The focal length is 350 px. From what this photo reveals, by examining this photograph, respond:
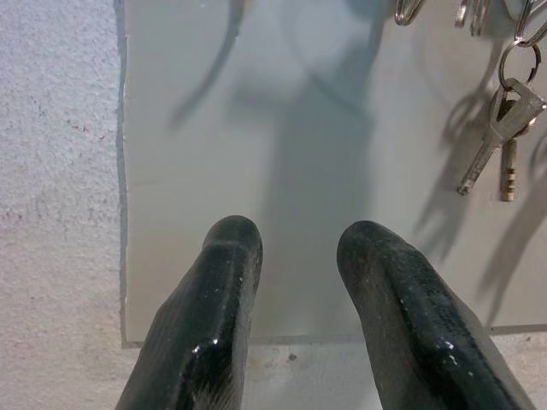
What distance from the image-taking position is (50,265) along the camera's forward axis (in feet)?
0.56

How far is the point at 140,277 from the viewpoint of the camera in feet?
0.60

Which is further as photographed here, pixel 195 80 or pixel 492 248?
pixel 492 248

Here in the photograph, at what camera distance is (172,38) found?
0.15 m

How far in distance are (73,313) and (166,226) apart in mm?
71

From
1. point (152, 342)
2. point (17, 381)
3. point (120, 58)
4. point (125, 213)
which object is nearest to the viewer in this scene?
point (152, 342)

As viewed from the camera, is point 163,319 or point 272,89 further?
point 272,89

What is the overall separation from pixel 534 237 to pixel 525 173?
0.155 ft

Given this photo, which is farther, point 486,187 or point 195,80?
point 486,187

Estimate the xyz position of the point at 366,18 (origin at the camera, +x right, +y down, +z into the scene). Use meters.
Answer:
(0.040, -0.084, 0.158)

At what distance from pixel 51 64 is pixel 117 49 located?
2.8cm

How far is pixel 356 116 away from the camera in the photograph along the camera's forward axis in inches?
6.76

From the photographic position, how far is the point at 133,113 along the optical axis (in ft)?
0.51

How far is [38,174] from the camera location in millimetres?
158

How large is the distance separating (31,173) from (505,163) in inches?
9.52

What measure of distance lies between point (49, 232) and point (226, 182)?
3.48 inches

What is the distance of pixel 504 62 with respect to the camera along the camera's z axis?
17.8 cm

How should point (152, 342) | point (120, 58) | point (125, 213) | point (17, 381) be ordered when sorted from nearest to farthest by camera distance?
point (152, 342) → point (120, 58) → point (125, 213) → point (17, 381)

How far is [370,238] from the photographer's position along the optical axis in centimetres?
8.8

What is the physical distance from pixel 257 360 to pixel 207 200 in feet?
0.37

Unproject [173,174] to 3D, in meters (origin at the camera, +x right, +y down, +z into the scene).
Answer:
(-0.049, -0.014, 0.165)

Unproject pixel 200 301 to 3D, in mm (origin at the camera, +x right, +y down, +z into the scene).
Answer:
(-14, 18, 63)

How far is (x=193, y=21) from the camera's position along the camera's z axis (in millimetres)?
146
